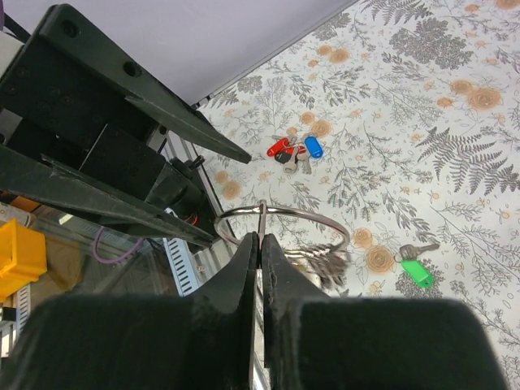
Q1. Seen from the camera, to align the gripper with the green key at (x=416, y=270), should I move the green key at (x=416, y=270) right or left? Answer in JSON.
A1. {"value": "left"}

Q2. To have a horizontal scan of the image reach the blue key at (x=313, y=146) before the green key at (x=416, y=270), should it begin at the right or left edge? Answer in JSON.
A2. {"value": "left"}

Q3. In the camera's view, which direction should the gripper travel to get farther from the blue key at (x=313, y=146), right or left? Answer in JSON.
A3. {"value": "left"}

